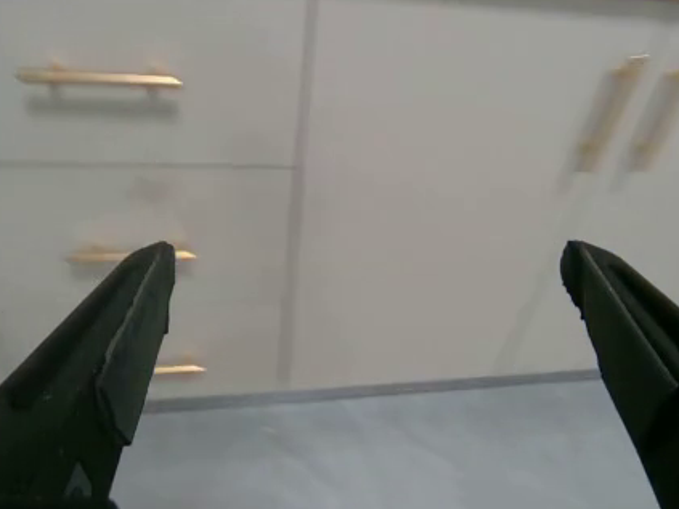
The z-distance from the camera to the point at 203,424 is 37.4 inches.
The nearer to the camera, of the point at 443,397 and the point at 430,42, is the point at 430,42.
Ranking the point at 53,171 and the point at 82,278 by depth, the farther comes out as the point at 82,278.
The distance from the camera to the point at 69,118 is 21.0 inches.
